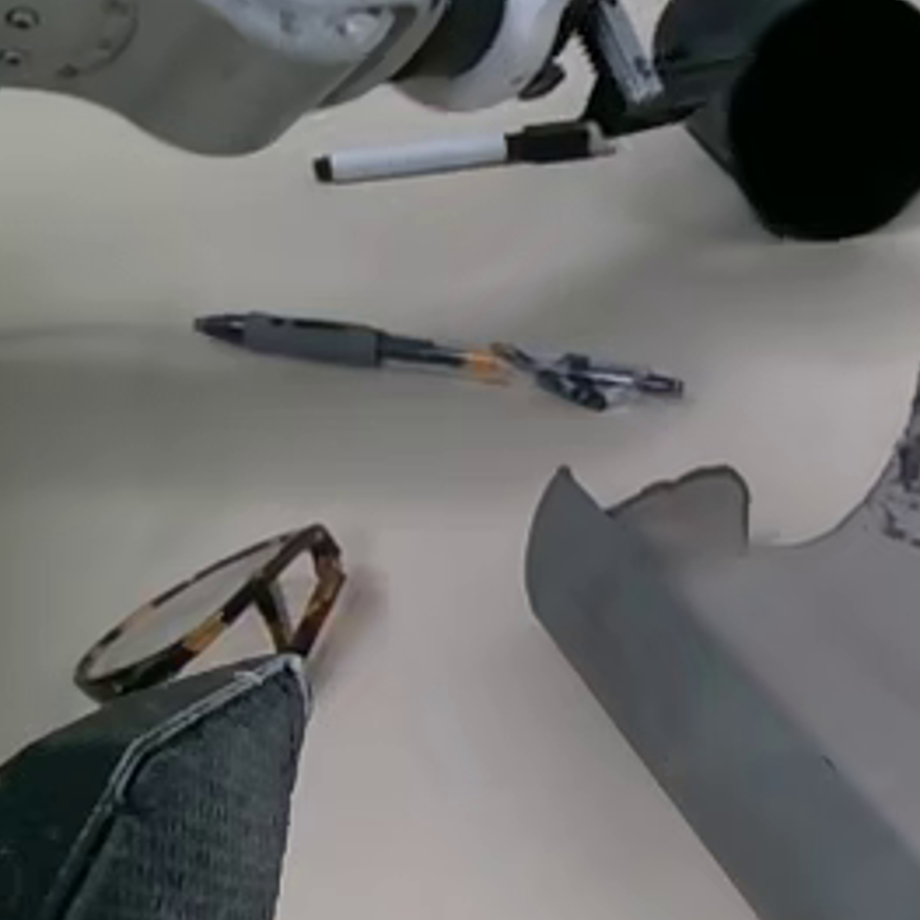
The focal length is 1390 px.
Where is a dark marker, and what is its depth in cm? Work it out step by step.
Location: (428, 348)
Edges: (202, 318), (681, 398)
Span in pixels = sqrt((681 - 202)^2 + (398 - 318)^2) = 486 px
Real span: about 13.6 cm
Depth = focal length * real span / span in pixels = 1390 * 13.6 / 486 = 38.9 cm
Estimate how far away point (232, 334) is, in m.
0.38
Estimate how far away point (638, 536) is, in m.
0.29
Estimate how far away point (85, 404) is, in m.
0.36
